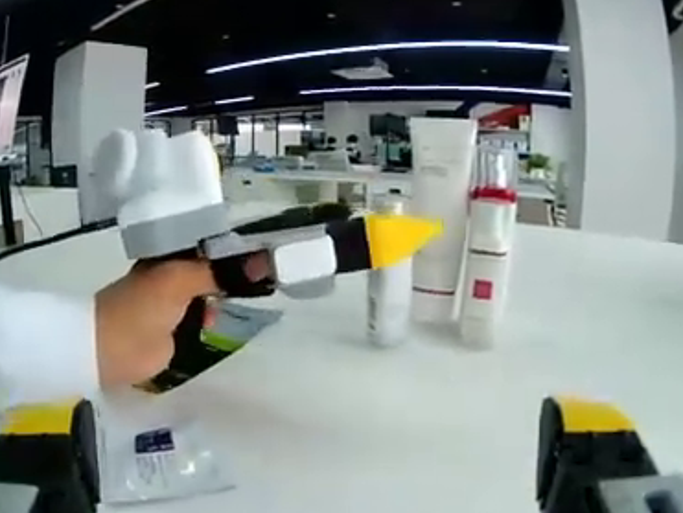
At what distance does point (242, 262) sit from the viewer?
8.24 inches

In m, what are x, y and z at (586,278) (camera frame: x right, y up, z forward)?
(0.363, -0.036, 0.491)

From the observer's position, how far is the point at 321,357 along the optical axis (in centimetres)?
29.3

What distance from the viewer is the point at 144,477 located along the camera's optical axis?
0.500 ft

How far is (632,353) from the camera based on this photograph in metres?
0.27

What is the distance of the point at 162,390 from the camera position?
0.23m

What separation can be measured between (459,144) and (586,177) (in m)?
2.51

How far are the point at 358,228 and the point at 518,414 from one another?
6.23 inches

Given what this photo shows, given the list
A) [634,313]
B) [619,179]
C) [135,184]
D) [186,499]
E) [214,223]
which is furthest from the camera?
[619,179]

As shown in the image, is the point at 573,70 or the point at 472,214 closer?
the point at 472,214

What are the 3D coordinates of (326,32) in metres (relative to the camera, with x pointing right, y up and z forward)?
(-0.145, 2.732, 4.158)

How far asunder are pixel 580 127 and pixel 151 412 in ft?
9.65

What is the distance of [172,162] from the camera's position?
184 mm

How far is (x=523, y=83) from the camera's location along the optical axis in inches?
173.21

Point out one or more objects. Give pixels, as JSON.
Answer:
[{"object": "small clear packet", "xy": [157, 462]}]

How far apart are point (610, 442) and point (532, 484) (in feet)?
0.37

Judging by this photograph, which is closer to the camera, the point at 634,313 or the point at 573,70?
the point at 634,313

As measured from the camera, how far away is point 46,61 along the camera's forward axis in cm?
382.1
